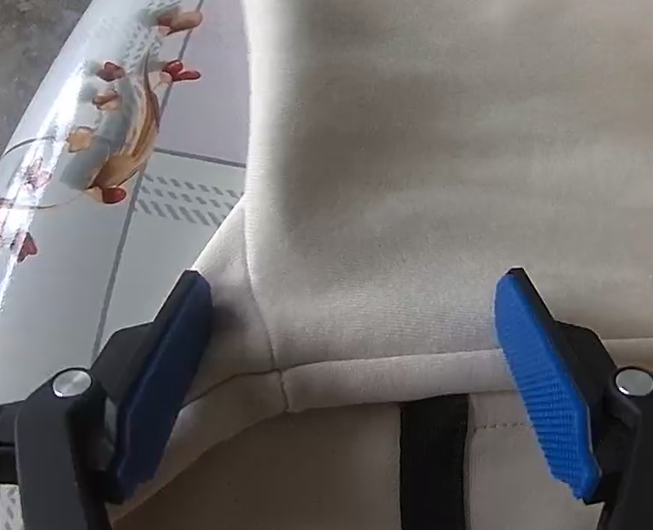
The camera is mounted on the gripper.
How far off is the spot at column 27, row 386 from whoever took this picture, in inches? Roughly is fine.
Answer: approx. 5 in
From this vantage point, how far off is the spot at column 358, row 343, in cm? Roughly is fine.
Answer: approx. 12 cm
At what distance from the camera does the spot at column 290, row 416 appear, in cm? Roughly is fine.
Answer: approx. 12 cm
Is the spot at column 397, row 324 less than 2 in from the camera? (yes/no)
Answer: no
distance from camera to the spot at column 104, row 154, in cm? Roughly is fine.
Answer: approx. 15 cm
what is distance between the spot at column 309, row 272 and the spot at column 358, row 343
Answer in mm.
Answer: approx. 20 mm
